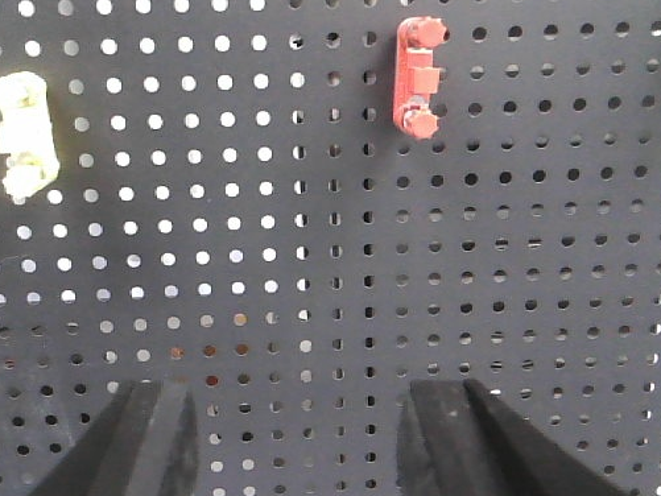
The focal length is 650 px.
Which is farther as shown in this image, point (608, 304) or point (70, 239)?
point (608, 304)

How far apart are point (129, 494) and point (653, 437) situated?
347mm

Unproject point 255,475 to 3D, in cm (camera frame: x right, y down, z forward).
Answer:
(-4.0, 12.1, 34.6)

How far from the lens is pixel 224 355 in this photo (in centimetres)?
32.6

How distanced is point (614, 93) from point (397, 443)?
0.252m

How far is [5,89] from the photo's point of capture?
0.258 m

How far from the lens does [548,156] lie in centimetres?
31.7

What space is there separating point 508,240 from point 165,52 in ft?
0.605

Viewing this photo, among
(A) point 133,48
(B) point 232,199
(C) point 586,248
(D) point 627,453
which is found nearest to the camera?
(A) point 133,48

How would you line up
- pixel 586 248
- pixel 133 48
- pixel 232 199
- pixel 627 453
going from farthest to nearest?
1. pixel 627 453
2. pixel 586 248
3. pixel 232 199
4. pixel 133 48

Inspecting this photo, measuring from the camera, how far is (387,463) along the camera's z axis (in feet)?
1.147

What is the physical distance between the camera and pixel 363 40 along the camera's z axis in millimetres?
296

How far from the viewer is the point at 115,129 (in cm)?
29.3

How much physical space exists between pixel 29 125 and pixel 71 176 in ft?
0.124

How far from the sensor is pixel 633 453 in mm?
360

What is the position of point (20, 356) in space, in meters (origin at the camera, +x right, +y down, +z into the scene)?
(-0.152, 0.054, 0.316)

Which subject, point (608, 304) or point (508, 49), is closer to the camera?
point (508, 49)

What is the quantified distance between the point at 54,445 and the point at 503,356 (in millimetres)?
237

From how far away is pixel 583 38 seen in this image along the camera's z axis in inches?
12.00

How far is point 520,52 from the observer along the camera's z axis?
0.996 ft

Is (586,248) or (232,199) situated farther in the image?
(586,248)

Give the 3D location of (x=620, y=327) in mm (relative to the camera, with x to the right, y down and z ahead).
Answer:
(147, 41, 341)
